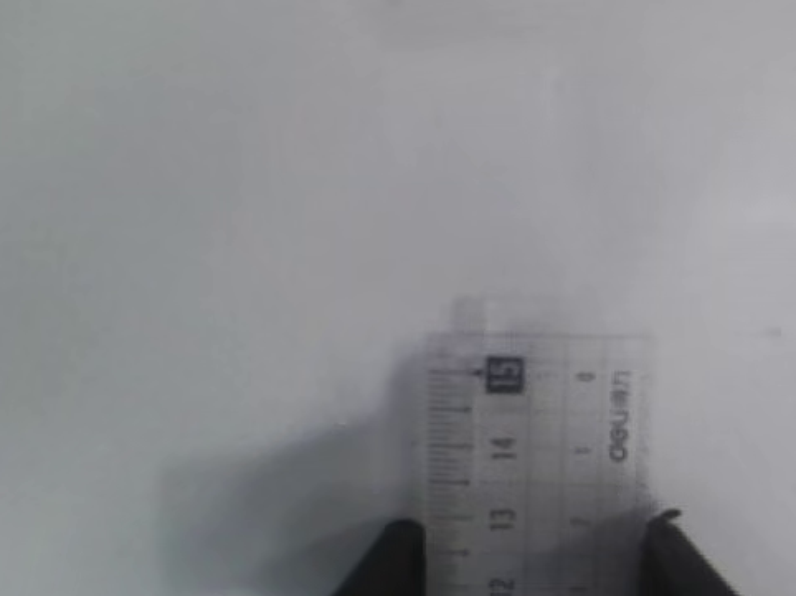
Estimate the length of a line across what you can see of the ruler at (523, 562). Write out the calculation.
Actual size ~ 2.9 cm
Edge pixels: (429, 562), (635, 564)
Apparent size = sqrt((635 - 429)**2 + (564 - 562)**2) = 206 px
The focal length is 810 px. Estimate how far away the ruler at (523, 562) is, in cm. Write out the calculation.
Depth = focal length * actual size / apparent size = 810 * 2.9 / 206 = 11.4 cm
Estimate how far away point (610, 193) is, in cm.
11.0
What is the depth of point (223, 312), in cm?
11.3
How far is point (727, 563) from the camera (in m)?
0.121
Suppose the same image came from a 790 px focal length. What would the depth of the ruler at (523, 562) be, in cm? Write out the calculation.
Depth = focal length * actual size / apparent size = 790 * 2.9 / 206 = 11.1 cm
